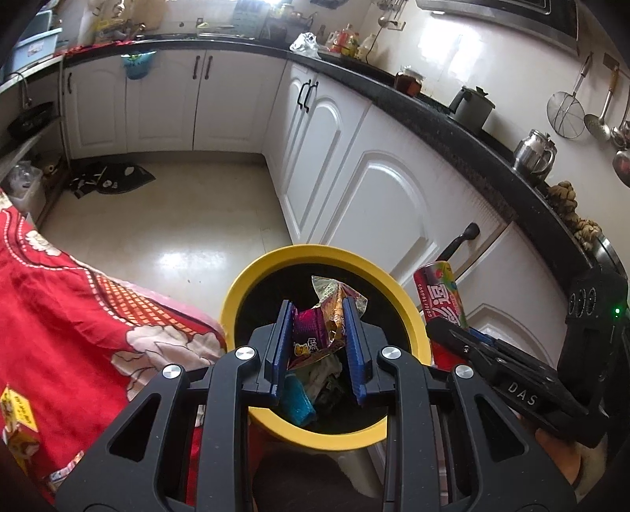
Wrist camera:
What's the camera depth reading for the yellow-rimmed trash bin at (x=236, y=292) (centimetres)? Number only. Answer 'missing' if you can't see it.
26.1
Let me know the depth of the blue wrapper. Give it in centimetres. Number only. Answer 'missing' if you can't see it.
30.4
